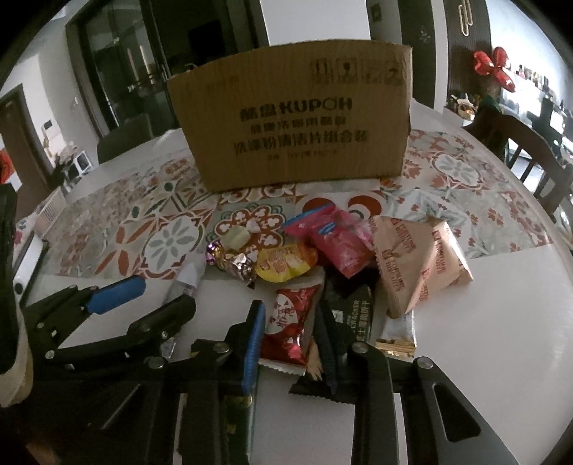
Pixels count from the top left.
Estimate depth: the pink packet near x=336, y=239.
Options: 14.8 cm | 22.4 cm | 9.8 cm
14.8 cm
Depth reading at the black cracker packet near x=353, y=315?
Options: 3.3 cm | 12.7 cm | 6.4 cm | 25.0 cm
12.7 cm
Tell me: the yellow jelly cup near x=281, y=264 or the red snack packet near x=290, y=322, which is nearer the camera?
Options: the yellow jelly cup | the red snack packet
the red snack packet
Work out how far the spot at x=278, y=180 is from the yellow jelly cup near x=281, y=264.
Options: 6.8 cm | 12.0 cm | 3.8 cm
12.0 cm
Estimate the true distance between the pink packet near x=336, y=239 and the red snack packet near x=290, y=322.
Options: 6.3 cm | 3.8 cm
6.3 cm
